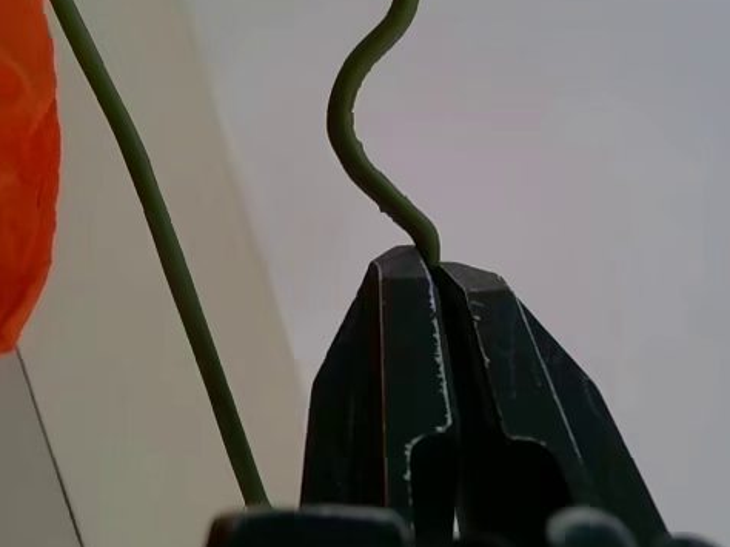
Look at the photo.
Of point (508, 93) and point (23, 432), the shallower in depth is point (23, 432).
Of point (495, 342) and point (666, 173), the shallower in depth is point (495, 342).
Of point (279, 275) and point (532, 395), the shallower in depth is point (532, 395).
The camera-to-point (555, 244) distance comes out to 624 millimetres.
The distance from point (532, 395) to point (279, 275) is 617 millimetres.
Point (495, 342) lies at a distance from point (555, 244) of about 586 millimetres.
